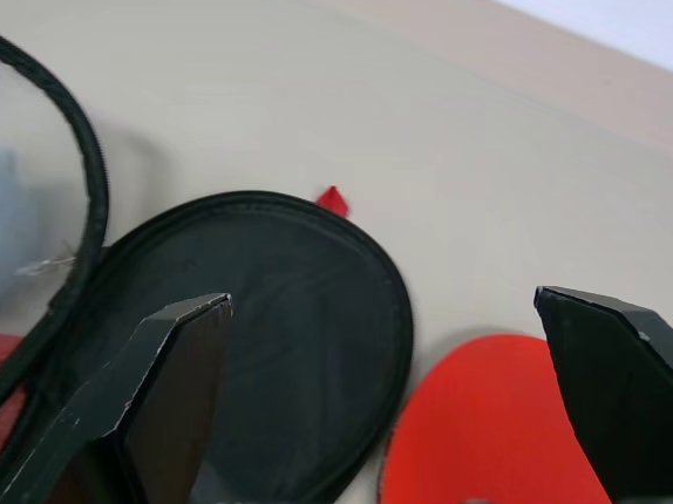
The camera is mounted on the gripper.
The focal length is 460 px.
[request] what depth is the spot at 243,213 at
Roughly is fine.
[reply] 26 cm
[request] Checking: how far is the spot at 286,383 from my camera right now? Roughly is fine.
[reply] 21 cm
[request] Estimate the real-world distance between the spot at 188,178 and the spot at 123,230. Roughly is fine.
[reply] 5 cm
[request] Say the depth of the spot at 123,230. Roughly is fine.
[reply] 24 cm
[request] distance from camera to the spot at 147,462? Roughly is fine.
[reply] 6 cm
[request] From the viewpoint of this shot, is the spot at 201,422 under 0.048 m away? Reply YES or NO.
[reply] NO
